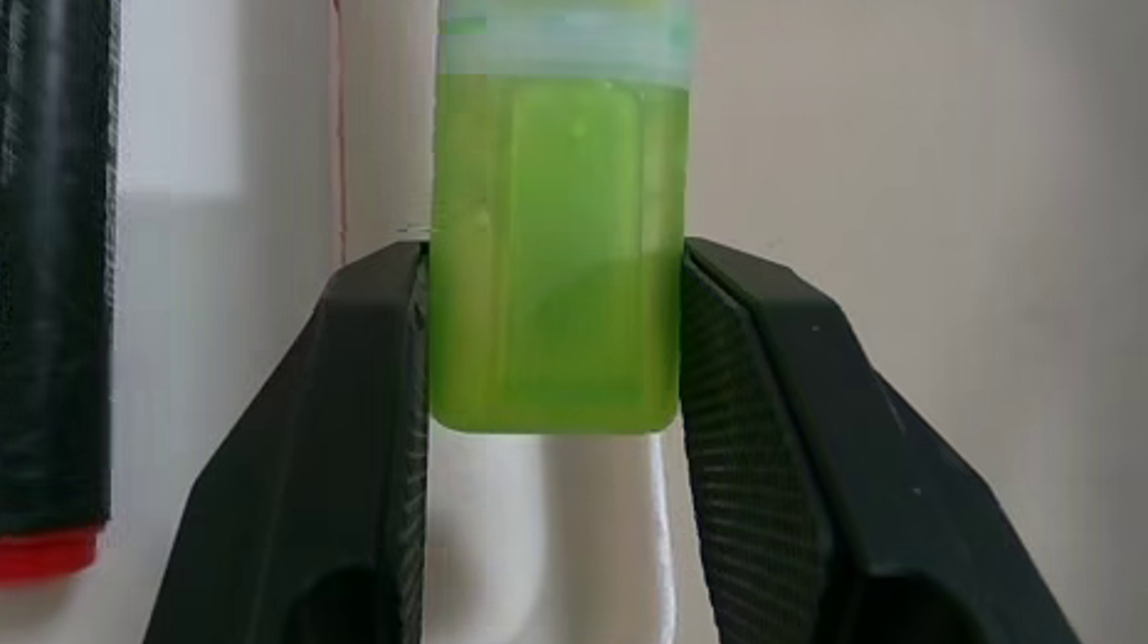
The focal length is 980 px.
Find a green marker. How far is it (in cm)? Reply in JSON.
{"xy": [561, 43], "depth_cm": 9.4}
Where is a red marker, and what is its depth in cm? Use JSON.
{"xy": [33, 94], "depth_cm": 11.9}
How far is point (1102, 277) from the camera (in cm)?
14.1
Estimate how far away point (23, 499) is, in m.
0.11
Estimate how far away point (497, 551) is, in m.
0.12
